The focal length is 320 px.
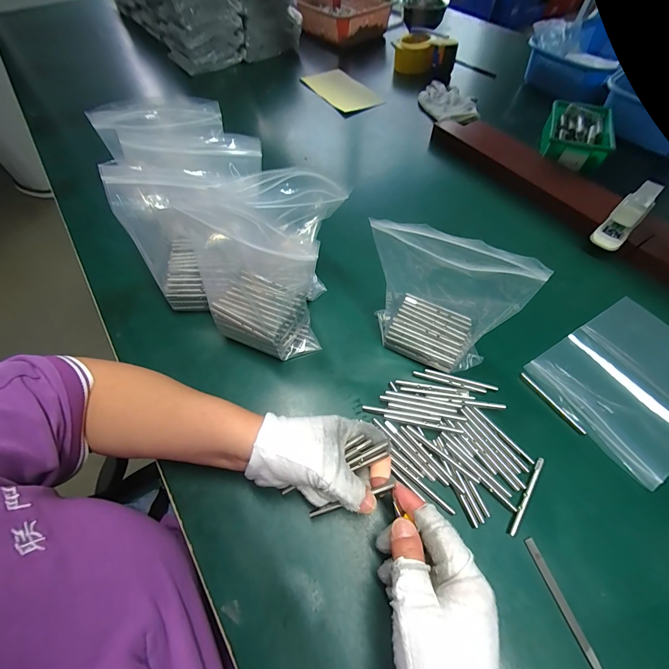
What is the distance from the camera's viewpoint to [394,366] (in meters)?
0.365

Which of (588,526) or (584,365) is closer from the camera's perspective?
(588,526)

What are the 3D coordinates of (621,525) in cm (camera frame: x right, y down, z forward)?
(25.4, 16.9, 28.2)

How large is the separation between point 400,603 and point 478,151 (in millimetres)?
655

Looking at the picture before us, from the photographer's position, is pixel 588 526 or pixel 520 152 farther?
pixel 520 152

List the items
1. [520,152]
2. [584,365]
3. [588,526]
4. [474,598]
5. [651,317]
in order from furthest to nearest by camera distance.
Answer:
[520,152], [651,317], [584,365], [588,526], [474,598]

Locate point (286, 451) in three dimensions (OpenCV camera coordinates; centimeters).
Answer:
(-3.7, 9.1, 24.7)

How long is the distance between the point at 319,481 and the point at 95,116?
0.466 m

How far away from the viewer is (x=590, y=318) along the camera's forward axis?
1.291 feet

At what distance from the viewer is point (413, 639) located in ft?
0.596

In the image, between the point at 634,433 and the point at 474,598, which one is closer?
the point at 474,598

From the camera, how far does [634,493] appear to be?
293mm

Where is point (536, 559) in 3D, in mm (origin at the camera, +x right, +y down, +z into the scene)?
(170, 189, 268)

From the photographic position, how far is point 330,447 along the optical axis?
0.254 metres

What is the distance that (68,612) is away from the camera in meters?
0.180

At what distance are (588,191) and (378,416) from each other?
48.9 centimetres

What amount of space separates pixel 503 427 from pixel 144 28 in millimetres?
1442

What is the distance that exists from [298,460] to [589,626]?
25.8 centimetres

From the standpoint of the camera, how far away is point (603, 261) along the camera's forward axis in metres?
0.452

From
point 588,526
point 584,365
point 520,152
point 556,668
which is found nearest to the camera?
point 556,668

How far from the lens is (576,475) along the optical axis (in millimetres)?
302

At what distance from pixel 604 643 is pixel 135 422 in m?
0.408

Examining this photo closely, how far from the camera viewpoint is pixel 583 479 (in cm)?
30.1
